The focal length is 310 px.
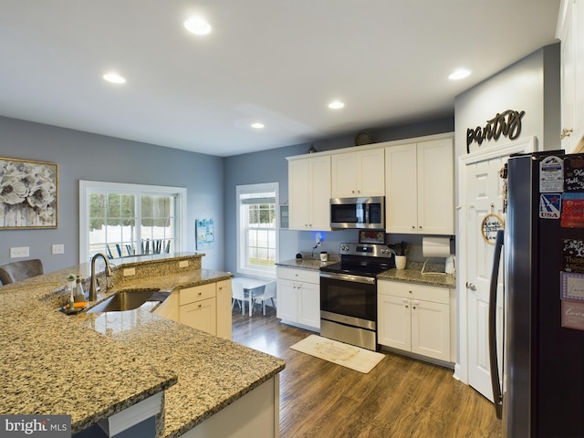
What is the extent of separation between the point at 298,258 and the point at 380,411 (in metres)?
2.46

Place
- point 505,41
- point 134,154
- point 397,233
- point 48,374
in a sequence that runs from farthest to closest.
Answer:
point 134,154
point 397,233
point 505,41
point 48,374

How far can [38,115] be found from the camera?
3254 mm

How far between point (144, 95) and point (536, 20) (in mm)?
2888

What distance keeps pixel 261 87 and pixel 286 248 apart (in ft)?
9.29

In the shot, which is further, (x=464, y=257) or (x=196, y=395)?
(x=464, y=257)

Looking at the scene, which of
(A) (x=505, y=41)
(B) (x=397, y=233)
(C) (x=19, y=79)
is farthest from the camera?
(B) (x=397, y=233)

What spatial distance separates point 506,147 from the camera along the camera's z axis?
2.25 meters

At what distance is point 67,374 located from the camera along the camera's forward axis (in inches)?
28.1

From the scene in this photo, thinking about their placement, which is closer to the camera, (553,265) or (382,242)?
(553,265)

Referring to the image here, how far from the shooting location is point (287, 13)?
1655mm

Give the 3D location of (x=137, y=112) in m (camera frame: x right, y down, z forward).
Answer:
(-1.62, -1.11, 3.21)

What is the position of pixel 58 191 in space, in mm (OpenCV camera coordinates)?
(-2796, -334, 3670)

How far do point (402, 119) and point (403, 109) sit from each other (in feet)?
1.20

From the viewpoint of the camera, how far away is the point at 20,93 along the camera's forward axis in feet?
8.78

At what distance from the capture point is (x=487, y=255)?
2.43m

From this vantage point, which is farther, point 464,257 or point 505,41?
point 464,257

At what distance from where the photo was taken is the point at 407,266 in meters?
3.70

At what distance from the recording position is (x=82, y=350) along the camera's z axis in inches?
33.2

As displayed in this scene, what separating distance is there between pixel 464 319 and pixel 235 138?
348cm

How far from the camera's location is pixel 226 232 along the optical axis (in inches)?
224

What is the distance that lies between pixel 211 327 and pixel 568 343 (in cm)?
263

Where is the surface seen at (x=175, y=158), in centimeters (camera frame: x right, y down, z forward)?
(-187, -98, 492)
